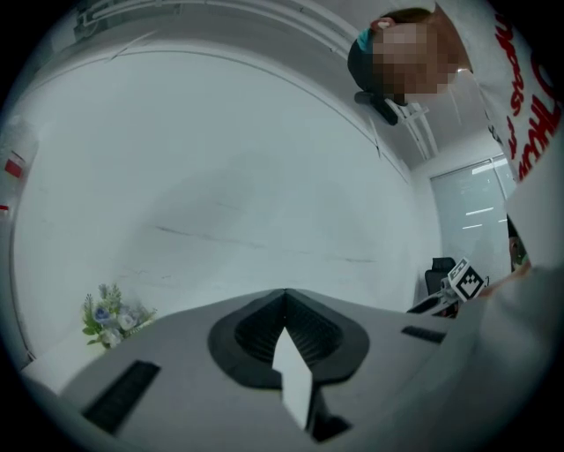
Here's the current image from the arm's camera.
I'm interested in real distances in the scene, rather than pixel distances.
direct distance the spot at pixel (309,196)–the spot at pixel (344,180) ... 10.9 in
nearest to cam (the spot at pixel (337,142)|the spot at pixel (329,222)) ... the spot at pixel (329,222)
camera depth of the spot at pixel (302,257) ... 18.8 in
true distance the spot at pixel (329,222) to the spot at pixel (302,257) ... 7.9 in
